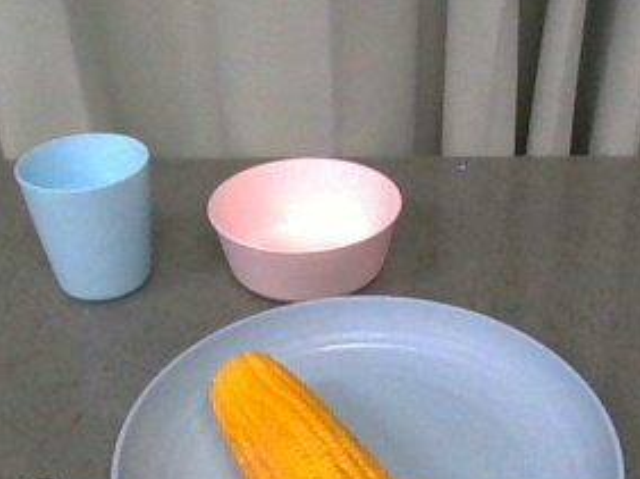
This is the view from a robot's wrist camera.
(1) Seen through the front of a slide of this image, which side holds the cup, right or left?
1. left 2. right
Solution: 1.
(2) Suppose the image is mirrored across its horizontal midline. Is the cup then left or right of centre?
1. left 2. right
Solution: 1.
